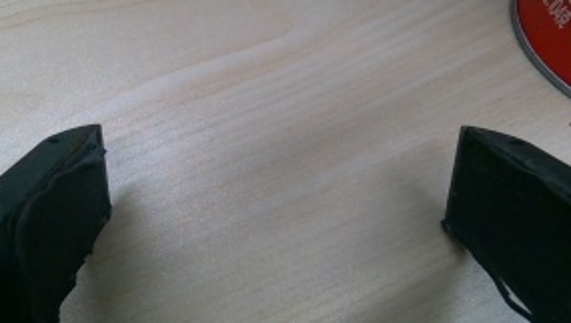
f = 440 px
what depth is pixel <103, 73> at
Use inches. Maybe 4.6 inches.
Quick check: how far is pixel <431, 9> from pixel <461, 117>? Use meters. It comes to 0.039 meters.
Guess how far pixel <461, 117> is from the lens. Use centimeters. 12.0 centimeters.
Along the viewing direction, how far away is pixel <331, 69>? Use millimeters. 123 millimeters.
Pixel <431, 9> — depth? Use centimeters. I'd say 13.6 centimeters.
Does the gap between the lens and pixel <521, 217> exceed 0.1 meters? no
